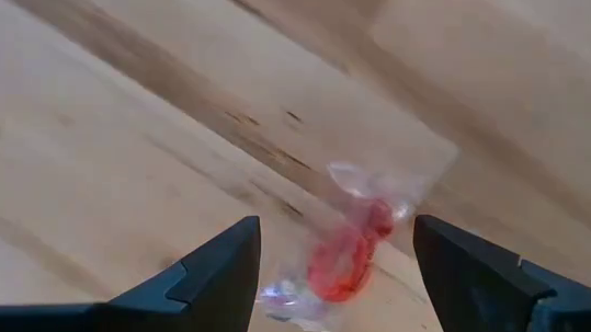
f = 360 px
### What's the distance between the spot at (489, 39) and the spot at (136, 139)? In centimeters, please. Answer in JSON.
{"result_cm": 13.4}

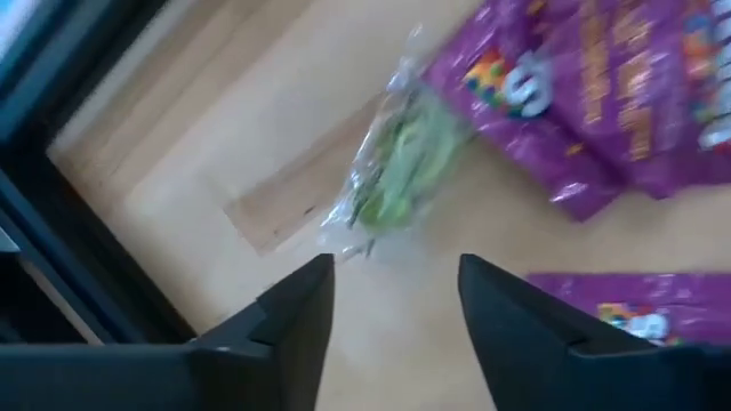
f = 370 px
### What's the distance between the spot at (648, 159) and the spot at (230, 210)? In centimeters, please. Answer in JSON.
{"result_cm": 14.1}

